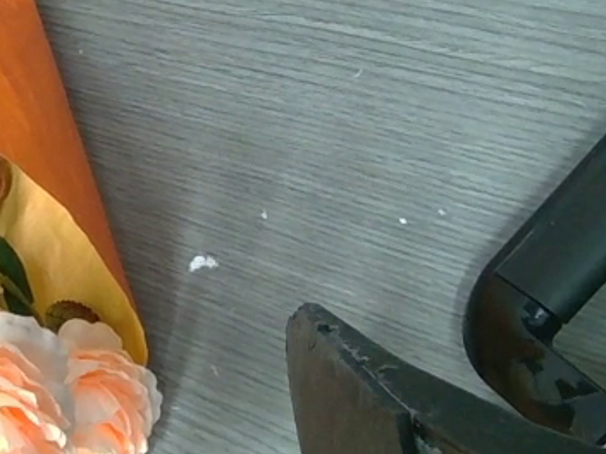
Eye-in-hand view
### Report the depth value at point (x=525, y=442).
8.4 cm

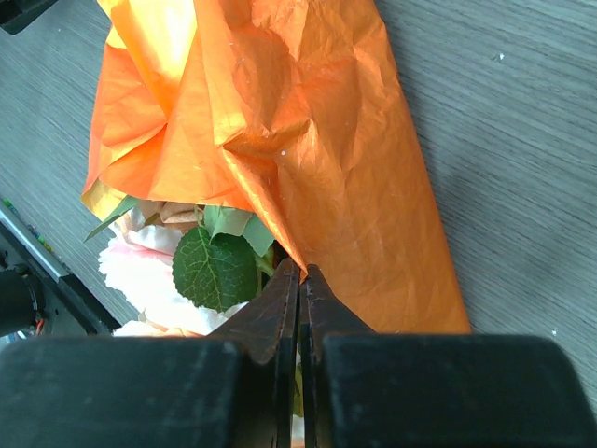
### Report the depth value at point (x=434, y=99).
18.7 cm

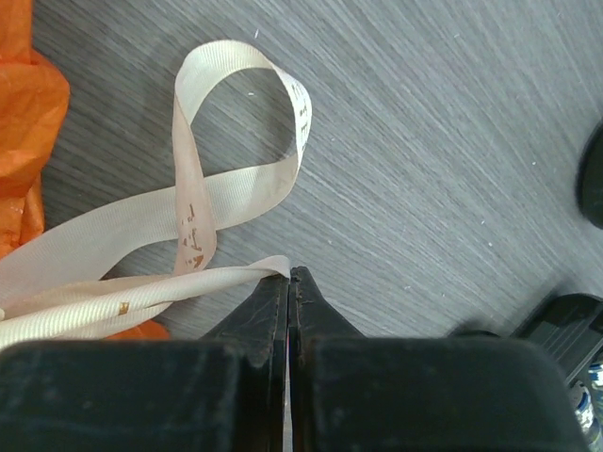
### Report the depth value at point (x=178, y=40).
16.0 cm

